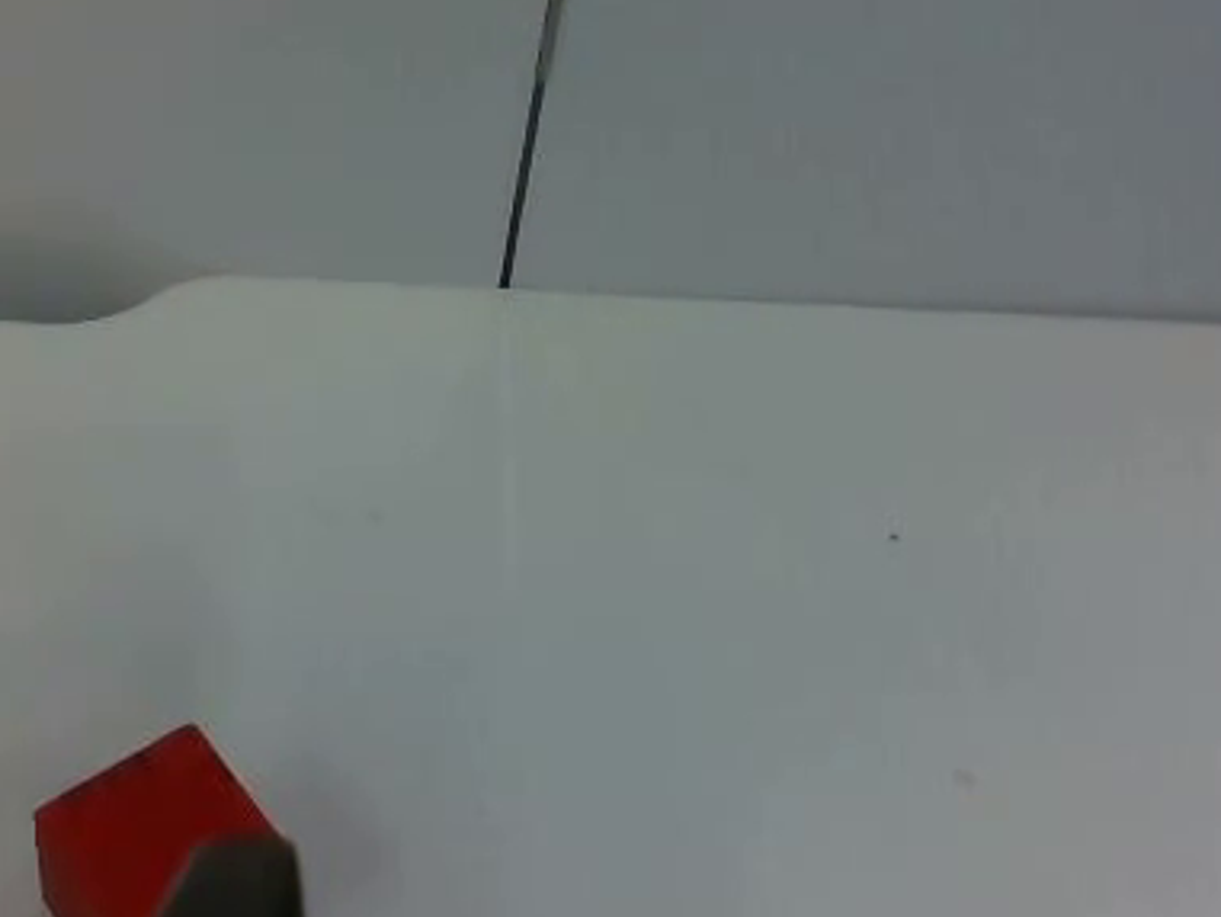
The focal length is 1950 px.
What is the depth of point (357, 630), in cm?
62.2
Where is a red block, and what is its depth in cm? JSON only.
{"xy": [129, 835], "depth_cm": 50.9}
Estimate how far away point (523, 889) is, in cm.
56.4
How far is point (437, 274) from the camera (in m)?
0.725
